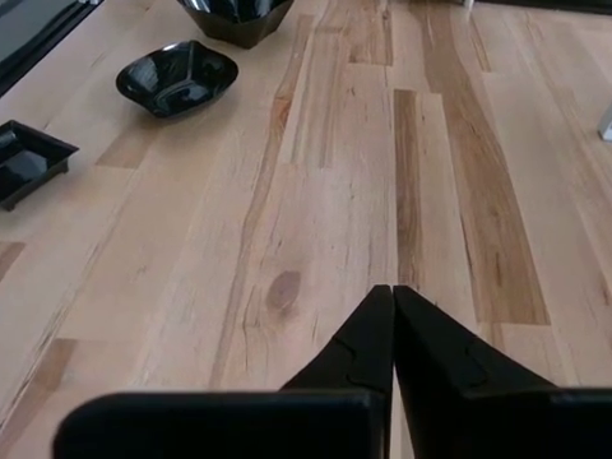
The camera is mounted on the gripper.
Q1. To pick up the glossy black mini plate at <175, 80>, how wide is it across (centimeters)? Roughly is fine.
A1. 9 cm

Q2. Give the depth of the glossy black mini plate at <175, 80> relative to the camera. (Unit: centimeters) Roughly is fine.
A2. 35 cm

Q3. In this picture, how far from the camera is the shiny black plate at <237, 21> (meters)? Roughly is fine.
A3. 0.39 m

